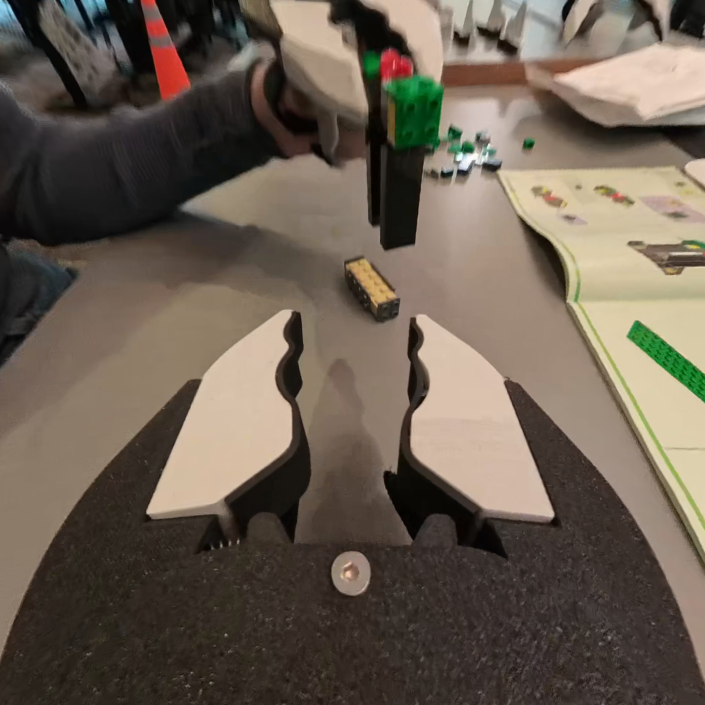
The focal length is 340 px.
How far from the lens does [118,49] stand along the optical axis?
10.325 ft

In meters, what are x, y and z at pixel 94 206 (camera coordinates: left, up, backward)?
(0.214, 0.122, -0.277)

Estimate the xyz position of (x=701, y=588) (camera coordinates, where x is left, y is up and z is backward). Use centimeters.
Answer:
(-13.5, -9.1, -13.2)

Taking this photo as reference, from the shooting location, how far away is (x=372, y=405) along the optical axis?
0.611 ft

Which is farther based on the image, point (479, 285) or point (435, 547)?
point (479, 285)

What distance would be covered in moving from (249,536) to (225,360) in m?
0.054

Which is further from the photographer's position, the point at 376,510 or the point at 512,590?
the point at 376,510

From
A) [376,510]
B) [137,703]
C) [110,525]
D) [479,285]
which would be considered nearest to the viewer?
[137,703]

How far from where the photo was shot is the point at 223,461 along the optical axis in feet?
0.233

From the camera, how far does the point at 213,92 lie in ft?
0.778

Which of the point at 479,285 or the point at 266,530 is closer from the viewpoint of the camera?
the point at 266,530

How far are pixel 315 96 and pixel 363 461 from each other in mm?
167

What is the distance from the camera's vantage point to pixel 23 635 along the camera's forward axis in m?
0.048

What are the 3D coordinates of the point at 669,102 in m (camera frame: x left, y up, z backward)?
(-0.326, 0.257, -0.332)

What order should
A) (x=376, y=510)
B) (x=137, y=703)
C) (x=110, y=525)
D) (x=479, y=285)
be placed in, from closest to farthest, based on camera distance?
(x=137, y=703) → (x=110, y=525) → (x=376, y=510) → (x=479, y=285)

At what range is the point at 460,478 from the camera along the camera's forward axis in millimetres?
68

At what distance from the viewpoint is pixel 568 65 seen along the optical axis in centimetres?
48.8

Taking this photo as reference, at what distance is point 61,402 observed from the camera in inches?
7.69

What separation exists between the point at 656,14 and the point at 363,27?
2.259 feet

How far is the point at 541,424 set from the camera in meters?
0.079

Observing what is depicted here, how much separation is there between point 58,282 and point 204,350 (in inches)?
6.70

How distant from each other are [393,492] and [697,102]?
50.2 centimetres

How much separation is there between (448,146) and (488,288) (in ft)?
0.816
